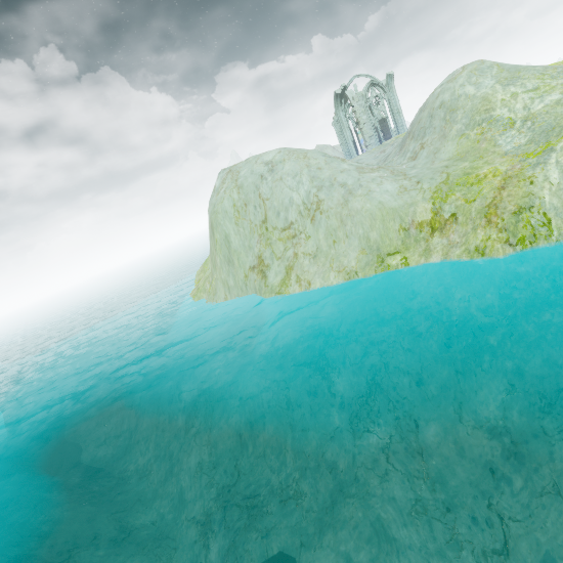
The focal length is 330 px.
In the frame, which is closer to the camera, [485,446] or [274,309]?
[485,446]

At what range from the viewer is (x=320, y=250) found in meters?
18.8

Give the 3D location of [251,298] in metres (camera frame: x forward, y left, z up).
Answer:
(22.54, 2.01, -1.11)

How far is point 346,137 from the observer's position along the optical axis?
47762mm

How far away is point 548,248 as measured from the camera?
37.8ft

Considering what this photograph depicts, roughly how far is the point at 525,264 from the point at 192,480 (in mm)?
17785

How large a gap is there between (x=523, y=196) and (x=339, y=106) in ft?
132

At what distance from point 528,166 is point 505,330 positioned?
23.1 feet

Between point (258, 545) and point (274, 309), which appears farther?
point (274, 309)

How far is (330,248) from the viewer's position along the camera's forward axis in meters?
18.3

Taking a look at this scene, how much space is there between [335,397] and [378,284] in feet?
18.6

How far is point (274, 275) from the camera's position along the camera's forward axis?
20.3m

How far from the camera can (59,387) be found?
96.6ft

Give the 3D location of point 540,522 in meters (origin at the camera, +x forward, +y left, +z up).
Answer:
(9.00, -7.28, -6.73)

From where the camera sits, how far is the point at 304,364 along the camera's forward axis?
1559 cm

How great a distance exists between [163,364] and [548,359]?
22.8 meters

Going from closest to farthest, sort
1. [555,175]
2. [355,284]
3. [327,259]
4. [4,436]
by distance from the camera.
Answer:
[555,175]
[355,284]
[327,259]
[4,436]

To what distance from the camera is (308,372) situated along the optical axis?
15.2 metres

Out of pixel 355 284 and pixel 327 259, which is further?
pixel 327 259

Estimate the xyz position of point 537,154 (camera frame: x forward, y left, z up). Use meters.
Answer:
(13.02, -10.69, 5.32)

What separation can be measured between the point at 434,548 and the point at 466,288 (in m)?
8.74

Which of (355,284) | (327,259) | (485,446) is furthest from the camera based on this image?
(327,259)

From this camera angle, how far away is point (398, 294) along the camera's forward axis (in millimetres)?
14799
